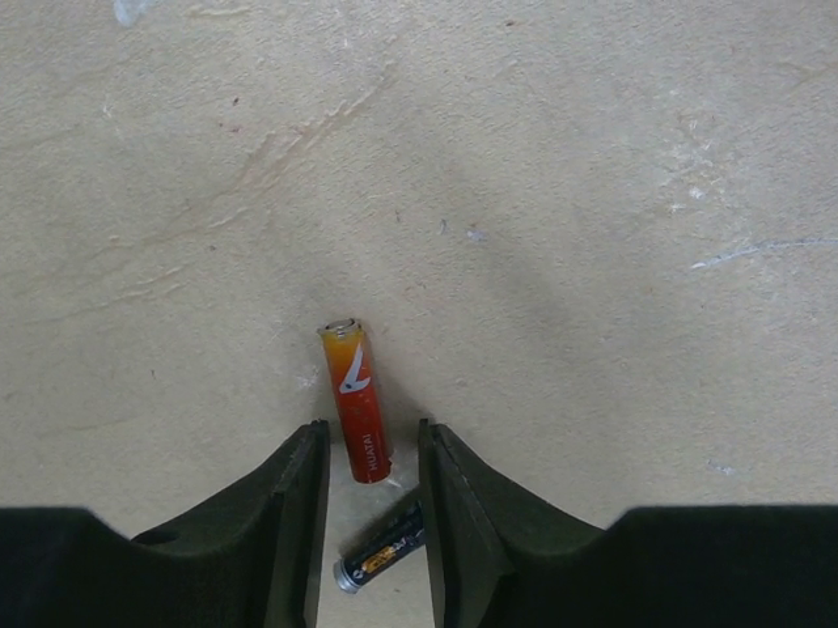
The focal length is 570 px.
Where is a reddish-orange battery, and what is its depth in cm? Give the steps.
Location: (356, 399)
Edge pixels: (339, 320), (377, 480)
Apparent size = sqrt((377 - 339)^2 + (480 - 320)^2) = 164 px
True size: about 4.4 cm
Depth = focal length * true size / apparent size = 570 * 4.4 / 164 = 15.3 cm
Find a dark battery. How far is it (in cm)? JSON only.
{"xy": [381, 550], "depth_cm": 15.4}
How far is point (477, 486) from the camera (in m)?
0.092
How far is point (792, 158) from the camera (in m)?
0.128
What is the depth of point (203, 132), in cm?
13.7
